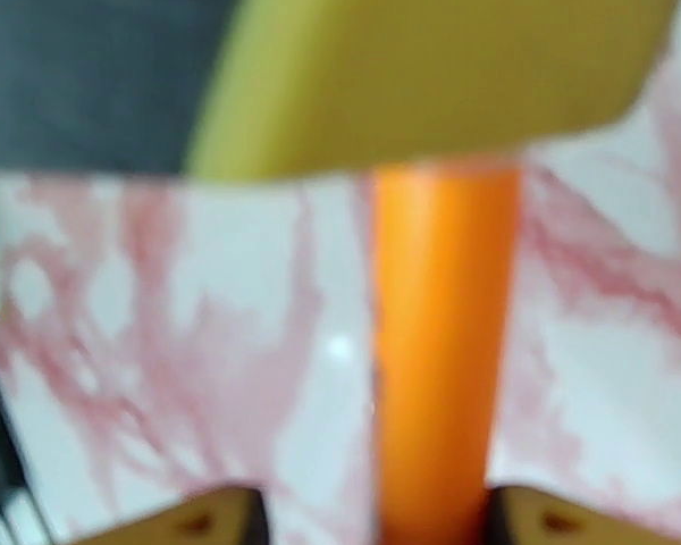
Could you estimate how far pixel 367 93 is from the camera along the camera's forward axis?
0.044m

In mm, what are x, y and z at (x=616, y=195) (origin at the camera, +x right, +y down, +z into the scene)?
(69, -18, 181)

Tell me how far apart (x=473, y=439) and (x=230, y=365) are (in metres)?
0.167

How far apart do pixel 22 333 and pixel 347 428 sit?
0.555 ft

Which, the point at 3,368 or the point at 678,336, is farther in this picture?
the point at 3,368

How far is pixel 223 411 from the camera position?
0.244 meters

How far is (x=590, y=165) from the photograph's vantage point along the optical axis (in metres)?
0.185

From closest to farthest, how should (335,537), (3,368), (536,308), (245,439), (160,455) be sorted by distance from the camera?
1. (536,308)
2. (335,537)
3. (245,439)
4. (160,455)
5. (3,368)

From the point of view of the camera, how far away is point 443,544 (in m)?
0.091

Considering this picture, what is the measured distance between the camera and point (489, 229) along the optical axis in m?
0.075

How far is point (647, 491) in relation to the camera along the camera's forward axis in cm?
17.1

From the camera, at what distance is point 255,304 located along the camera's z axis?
0.240 m

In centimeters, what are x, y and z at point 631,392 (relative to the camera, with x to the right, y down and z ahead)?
(7.1, 3.1, 17.6)

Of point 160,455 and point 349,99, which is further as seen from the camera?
point 160,455

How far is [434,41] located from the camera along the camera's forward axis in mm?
44

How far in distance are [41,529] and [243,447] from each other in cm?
13.0

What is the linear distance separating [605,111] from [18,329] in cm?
30.4

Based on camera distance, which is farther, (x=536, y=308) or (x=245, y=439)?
(x=245, y=439)

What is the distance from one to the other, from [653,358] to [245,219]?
13.4 cm

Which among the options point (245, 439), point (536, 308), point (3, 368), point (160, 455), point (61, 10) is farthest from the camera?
point (3, 368)

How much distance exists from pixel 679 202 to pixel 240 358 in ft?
0.463

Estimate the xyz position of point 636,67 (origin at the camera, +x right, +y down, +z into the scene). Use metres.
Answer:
(0.025, -0.017, 0.059)

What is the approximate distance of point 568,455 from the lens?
18.3cm
